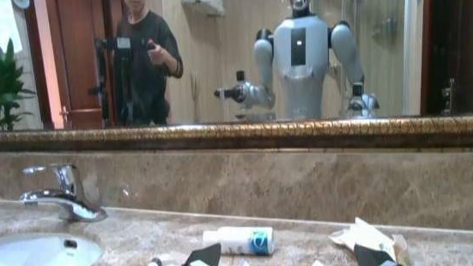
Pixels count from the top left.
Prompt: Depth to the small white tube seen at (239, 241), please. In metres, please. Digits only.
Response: 0.534

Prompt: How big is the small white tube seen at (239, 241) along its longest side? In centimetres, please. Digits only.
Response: 13.9

